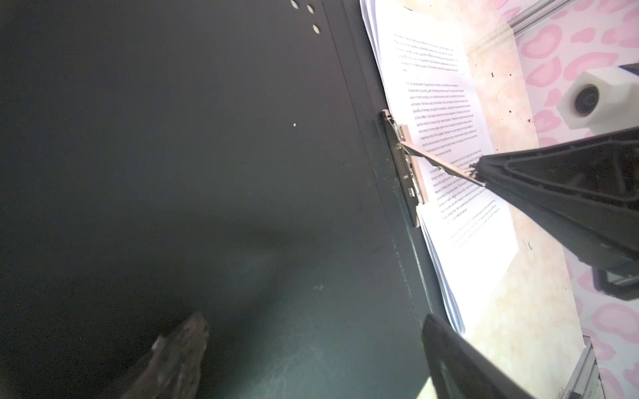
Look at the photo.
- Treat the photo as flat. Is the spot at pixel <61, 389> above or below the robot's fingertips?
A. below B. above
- A. below
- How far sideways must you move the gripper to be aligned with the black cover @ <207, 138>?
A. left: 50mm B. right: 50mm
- A. left: 50mm
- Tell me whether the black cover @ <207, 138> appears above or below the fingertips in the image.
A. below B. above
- B. above
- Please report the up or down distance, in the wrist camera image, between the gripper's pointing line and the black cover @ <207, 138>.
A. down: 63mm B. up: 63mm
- B. up: 63mm
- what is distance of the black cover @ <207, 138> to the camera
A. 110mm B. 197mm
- A. 110mm
